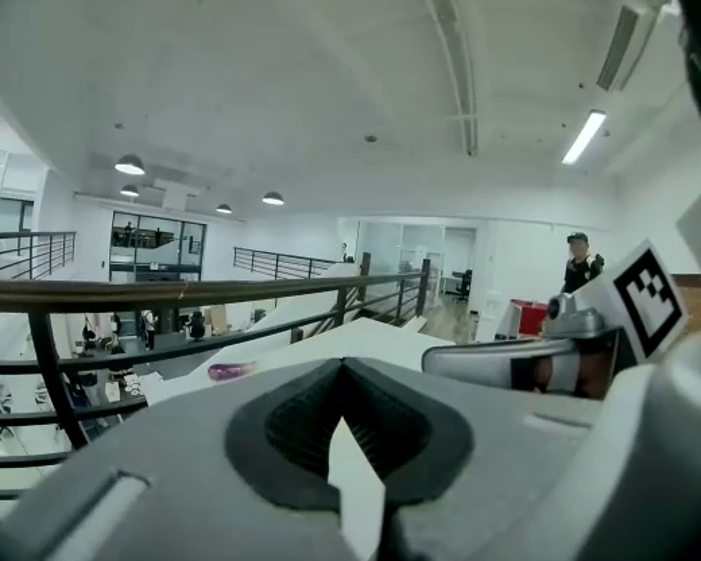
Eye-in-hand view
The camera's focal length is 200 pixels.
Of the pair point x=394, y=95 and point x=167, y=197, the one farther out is point x=167, y=197.
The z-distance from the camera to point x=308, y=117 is 2.99 m.
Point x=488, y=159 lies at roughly 3.21 m from the camera.
